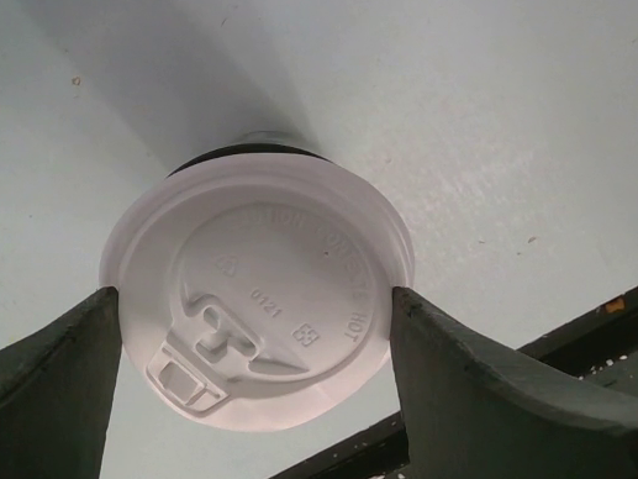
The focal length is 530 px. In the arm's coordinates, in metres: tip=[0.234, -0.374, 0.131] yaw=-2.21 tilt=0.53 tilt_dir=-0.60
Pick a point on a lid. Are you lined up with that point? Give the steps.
Lid: pixel (258, 252)
Spot straight below the gripper: (257, 298)
Error right in the image ≈ 0.000 m
Error up in the image ≈ 0.015 m
Image right, in the arm's axes = (cos(yaw), sin(yaw)) = (cos(-2.21), sin(-2.21)) = (-0.597, -0.803)
Image up, in the arm's axes = (-sin(yaw), cos(yaw)) = (0.803, -0.597)
Move = error right × image right + error up × image up = 0.000 × (-0.597, -0.803) + 0.015 × (0.803, -0.597) = (0.012, -0.009) m
Goal = tip + move = (0.234, -0.374) + (0.012, -0.009) = (0.246, -0.383) m
Distance to move = √(0.012² + (-0.009)²) = 0.015 m
Lined up (within 0.02 m)? 0.015 < 0.02, so yes
